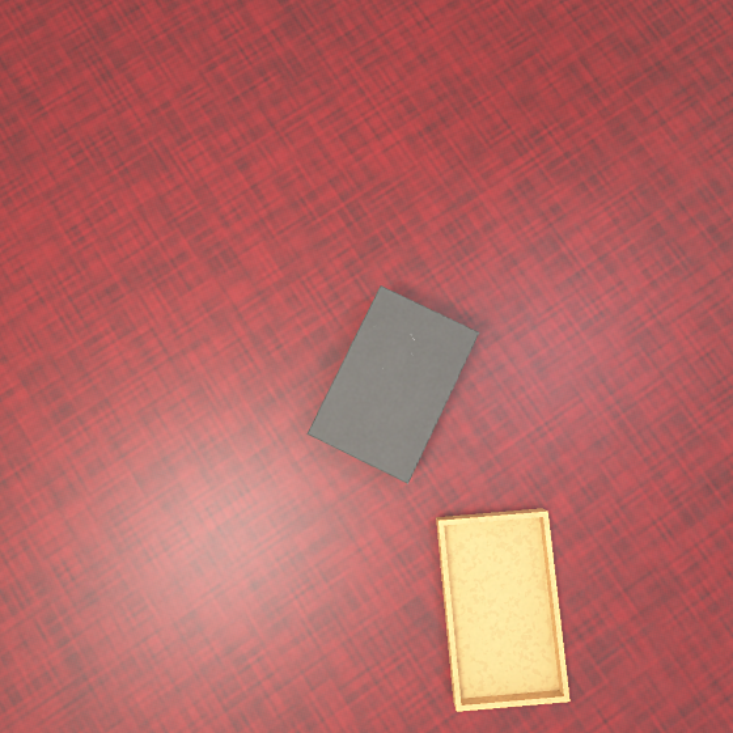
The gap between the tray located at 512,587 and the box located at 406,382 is 34 millimeters.
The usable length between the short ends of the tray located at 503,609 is 110 millimeters.
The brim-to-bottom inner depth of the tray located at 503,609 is 8 millimeters.
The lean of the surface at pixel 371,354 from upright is 90°.
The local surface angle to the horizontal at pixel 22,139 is 0°.
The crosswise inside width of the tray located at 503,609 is 65 millimeters.
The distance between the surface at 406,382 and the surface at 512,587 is 153 millimeters.
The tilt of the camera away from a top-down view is 6°.
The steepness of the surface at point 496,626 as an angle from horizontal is 0°.
